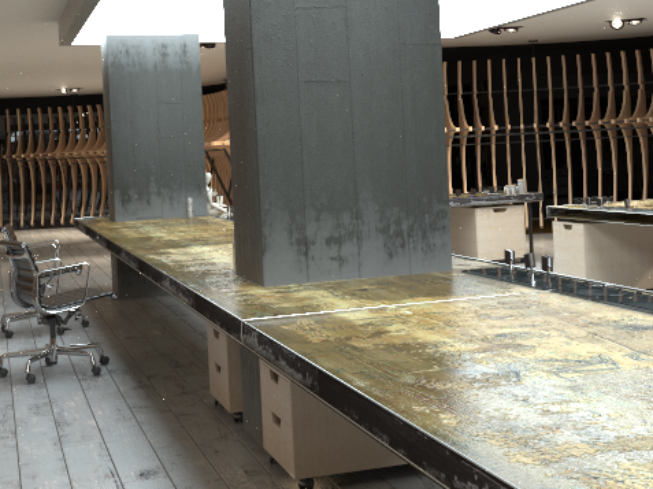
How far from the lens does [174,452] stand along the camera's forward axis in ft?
18.5

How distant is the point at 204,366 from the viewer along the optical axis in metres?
7.87

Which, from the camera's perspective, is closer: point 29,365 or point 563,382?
point 563,382

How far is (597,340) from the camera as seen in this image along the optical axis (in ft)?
11.4

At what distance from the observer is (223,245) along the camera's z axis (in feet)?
26.1

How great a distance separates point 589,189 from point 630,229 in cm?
1243

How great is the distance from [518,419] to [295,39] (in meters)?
3.12

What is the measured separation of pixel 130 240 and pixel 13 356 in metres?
1.42

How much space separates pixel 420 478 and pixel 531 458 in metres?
2.73

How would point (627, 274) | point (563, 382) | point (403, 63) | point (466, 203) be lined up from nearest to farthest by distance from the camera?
point (563, 382) < point (403, 63) < point (627, 274) < point (466, 203)

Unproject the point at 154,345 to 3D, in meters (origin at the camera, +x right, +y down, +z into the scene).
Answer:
(-1.22, 0.71, 8.86)

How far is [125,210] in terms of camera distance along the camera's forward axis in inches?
468

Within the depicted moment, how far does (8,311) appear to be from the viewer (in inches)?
451

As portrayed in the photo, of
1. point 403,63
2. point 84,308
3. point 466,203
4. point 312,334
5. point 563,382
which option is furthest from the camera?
point 466,203

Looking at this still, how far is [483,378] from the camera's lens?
9.90 ft

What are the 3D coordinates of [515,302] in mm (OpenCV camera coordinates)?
(685, 208, 4395)

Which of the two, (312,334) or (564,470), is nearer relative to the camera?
(564,470)

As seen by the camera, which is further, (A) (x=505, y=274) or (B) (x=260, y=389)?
(B) (x=260, y=389)

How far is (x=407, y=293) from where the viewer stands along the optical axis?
483 centimetres

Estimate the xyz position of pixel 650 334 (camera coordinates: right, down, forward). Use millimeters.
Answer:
(942, 263, 3501)

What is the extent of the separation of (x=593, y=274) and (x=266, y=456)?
4954 mm

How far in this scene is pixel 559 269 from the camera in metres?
10.2

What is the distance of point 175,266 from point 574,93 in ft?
53.4
